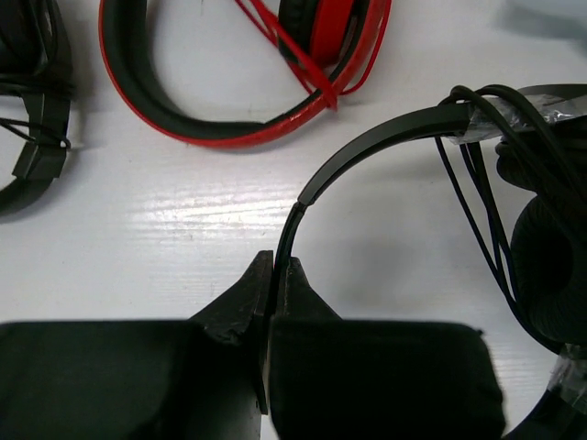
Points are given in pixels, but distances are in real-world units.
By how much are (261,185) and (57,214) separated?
157 mm

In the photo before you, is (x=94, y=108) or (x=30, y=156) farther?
(x=94, y=108)

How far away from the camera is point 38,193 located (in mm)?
254

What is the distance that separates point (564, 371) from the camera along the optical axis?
148 millimetres

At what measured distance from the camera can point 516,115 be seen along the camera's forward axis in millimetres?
116

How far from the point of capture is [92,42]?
0.267m

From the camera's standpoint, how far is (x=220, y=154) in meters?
0.263

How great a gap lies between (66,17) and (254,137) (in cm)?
18.4

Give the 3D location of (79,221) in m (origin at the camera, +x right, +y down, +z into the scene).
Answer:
(-0.161, -0.001, 0.269)

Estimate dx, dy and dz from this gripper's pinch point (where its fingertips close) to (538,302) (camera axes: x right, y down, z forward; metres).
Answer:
(0.111, 0.017, 0.004)

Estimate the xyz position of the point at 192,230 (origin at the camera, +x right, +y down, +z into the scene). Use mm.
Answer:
(-74, 5, 264)

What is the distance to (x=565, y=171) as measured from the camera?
113 mm

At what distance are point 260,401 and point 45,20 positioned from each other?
0.266 metres

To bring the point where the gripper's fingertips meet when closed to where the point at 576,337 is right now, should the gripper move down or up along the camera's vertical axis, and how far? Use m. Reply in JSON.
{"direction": "down", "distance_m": 0.028}

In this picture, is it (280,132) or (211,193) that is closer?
(280,132)

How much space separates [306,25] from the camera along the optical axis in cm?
19.0

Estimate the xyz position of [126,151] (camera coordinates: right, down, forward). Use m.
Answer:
(-0.125, -0.053, 0.267)

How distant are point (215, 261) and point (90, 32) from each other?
0.643 ft

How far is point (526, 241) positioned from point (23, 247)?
0.330m

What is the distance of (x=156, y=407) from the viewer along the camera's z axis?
32mm

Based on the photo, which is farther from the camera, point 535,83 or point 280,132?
point 535,83

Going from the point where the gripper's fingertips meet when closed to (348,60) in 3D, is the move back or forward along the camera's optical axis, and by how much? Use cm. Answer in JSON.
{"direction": "forward", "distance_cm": 5.4}

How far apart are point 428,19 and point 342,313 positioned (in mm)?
218

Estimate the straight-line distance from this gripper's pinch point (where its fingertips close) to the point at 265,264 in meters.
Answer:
0.020

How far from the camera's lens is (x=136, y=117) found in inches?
10.48
